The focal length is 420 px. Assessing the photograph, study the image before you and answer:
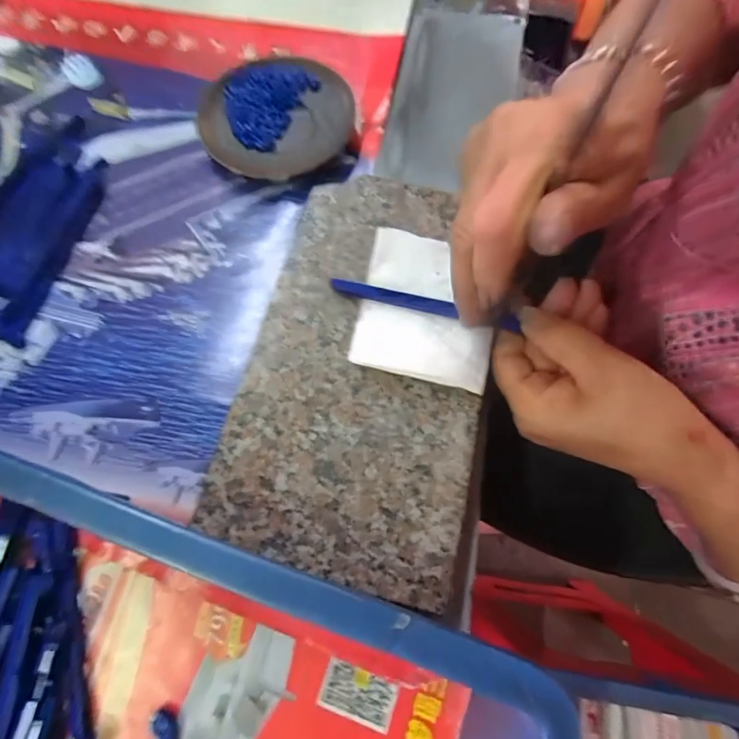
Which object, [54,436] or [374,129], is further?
[374,129]

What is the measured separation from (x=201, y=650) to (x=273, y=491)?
0.08 metres

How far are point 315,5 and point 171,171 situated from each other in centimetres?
22.5

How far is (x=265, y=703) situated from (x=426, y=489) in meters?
0.13

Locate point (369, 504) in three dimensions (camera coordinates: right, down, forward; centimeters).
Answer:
(0.0, 6.9, 21.3)

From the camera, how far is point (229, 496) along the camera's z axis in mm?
213

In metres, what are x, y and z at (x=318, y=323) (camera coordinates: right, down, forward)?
(-0.030, -0.027, 0.245)

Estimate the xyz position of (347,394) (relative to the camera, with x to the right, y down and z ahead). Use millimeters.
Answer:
(-12, 14, 230)

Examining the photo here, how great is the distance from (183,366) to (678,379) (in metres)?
0.31

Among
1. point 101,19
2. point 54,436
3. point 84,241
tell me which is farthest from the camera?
point 101,19

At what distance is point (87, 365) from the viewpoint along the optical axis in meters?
0.26

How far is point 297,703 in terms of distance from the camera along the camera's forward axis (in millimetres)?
199

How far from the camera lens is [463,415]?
8.96 inches

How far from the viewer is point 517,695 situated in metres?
0.14

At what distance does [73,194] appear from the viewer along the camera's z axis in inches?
11.84

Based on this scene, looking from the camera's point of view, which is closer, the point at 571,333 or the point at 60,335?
the point at 571,333

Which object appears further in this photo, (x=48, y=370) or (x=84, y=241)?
(x=84, y=241)

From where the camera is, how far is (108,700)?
0.20 meters

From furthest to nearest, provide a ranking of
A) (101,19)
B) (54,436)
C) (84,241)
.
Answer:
(101,19) > (84,241) > (54,436)

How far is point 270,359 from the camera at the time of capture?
237mm

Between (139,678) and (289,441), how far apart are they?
0.14 metres

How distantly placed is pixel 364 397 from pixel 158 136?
266 millimetres

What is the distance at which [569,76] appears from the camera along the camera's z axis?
0.22m
